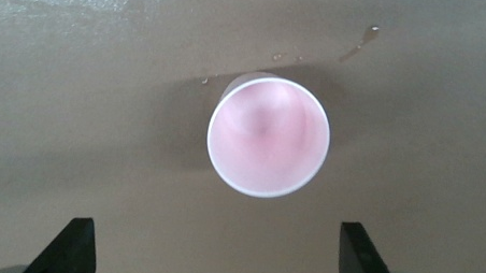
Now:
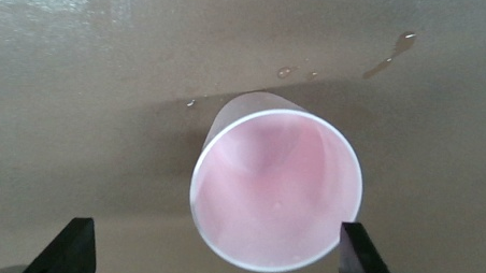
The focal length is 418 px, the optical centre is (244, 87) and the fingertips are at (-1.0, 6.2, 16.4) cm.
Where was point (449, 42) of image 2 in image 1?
[406, 33]
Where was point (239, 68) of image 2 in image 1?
[242, 53]
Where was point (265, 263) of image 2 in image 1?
[261, 191]
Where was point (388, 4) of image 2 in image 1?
[357, 4]
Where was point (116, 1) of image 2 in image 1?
[149, 3]
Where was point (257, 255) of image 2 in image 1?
[256, 187]
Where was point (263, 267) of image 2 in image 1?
[260, 192]
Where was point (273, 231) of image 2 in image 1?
[268, 173]
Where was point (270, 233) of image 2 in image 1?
[265, 174]
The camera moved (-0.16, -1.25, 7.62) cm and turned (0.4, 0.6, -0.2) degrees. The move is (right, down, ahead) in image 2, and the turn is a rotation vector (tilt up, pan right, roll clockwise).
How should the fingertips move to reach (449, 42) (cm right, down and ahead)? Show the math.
Same point in image 1: (406, 33)
Lens distortion: small
Without the rotation = (406, 33) rotated by (-0.4, -0.6, 0.2) degrees = (401, 37)
Parallax in x = 401 - 449 = -48 px
Pixels from centre = 401 - 244 = 157 px
Depth = (focal length × move right - pixels from centre × move ahead) / parallax = (418 × (-0.16) - 157 × 7.62) / (-48) = (-66.88 - 1196.34) / (-48) = -1263.22 / (-48) = 26.3 cm
Right of the camera = (x - centre x) × depth / focal length = (449 - 244) × 26.3 / 418 = 12.9 cm
Down from the camera = (y - centre y) × depth / focal length = (42 - 87) × 26.3 / 418 = -2.8 cm
From the fingertips = (right, down, depth) - fingertips = (12.9, -2.8, 26.3) - (-1.0, 6.2, 16.4) = (13.9, -9.0, 9.9) cm
Between the fingers? no
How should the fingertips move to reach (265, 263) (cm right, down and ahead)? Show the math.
Same point in image 1: (261, 191)
Lens distortion: small
Without the rotation = (261, 191) rotated by (-0.4, -0.6, 0.2) degrees = (256, 194)
Parallax in y = 194 - 263 = -69 px
Pixels from centre = 194 - 87 = 107 px
Depth = (focal length × move down - pixels from centre × move ahead) / parallax = (418 × (-1.25) - 107 × 7.62) / (-69) = (-522.5 - 815.34) / (-69) = -1337.84 / (-69) = 19.4 cm
Right of the camera = (x - centre x) × depth / focal length = (265 - 244) × 19.4 / 418 = 1.0 cm
Down from the camera = (y - centre y) × depth / focal length = (263 - 87) × 19.4 / 418 = 8.2 cm
From the fingertips = (right, down, depth) - fingertips = (1.0, 8.2, 19.4) - (-1.0, 6.2, 16.4) = (2.0, 2.0, 3.0) cm
Between the fingers? no
